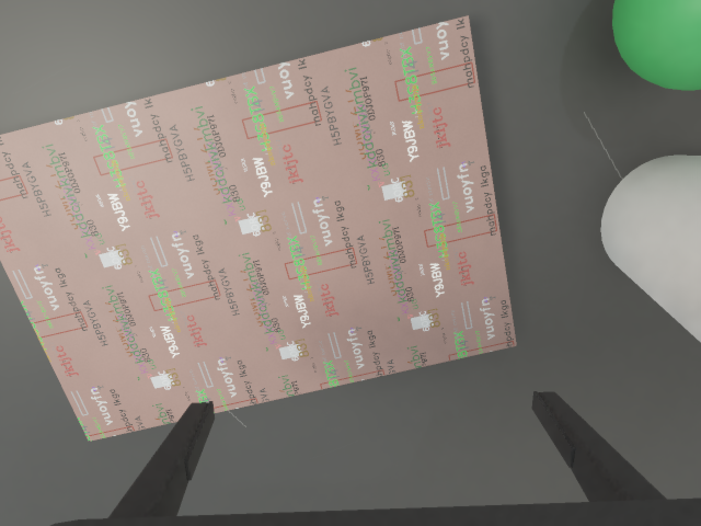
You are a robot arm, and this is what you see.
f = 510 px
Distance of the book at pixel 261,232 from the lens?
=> 21 centimetres
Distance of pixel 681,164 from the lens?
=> 20 centimetres
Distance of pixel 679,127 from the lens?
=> 22 centimetres
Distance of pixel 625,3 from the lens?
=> 17 centimetres
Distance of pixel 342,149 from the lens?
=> 20 centimetres
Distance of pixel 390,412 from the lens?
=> 26 centimetres
